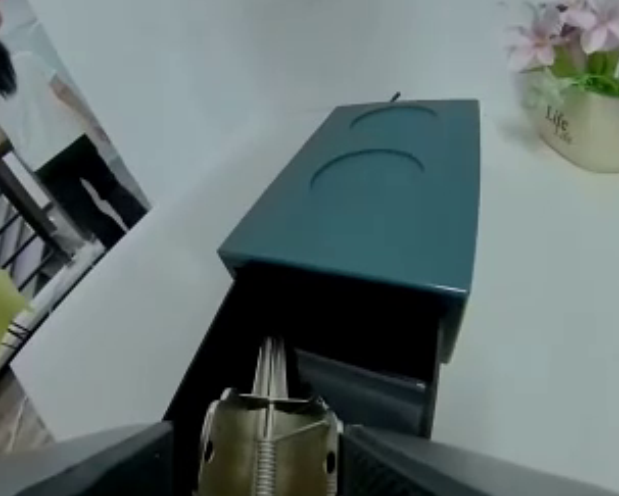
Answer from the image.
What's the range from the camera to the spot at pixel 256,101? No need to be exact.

59 cm or so.

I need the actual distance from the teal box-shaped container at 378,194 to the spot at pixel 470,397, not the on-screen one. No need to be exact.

It comes to 14 cm.

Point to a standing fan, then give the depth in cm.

There isn't a standing fan in this view.

